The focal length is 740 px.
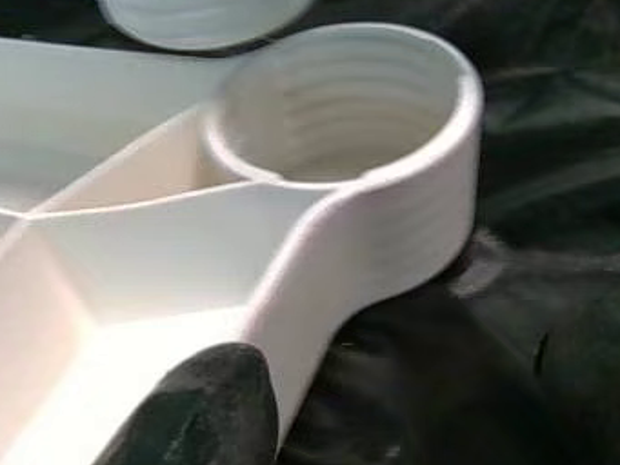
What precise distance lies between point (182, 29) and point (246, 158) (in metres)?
0.029

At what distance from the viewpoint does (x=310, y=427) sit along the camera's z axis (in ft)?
0.432

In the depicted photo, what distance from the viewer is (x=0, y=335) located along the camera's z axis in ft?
0.508

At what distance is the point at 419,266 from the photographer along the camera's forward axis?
146 mm

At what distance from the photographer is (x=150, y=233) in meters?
0.161

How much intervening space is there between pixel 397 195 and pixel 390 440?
0.043 metres

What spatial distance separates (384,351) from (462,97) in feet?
0.166

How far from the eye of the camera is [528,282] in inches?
5.84

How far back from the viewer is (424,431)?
0.419ft

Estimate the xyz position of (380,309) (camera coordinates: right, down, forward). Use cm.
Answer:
(1.5, 1.6, 14.8)

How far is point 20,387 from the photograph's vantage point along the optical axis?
0.508 feet

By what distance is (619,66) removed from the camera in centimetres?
18.4

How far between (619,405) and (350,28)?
10.3 centimetres

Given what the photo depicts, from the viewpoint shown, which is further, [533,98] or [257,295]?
[533,98]

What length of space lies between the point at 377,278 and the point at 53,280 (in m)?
0.076

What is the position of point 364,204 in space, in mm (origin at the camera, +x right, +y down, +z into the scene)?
(10, -5, 128)

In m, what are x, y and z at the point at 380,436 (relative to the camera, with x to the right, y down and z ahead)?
(0.013, 0.036, 0.128)

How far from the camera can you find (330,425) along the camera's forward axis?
0.131m
